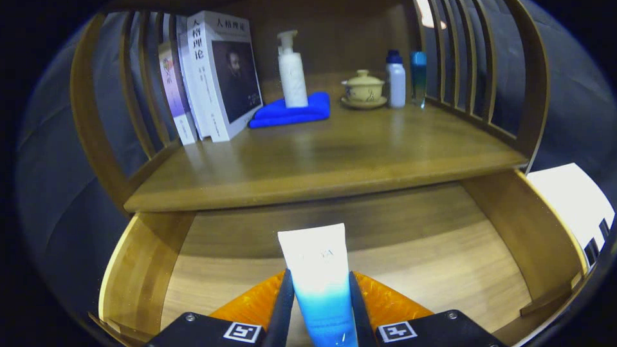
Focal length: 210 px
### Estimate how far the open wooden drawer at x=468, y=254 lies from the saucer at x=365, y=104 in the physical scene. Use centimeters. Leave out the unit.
32.5

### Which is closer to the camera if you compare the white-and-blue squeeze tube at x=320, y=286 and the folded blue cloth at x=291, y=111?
white-and-blue squeeze tube

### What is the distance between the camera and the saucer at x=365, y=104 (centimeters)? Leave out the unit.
35.4

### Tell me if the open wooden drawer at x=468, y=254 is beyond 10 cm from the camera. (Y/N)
Y

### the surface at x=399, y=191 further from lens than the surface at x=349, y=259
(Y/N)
Y

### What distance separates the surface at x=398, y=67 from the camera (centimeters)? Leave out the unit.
31.5

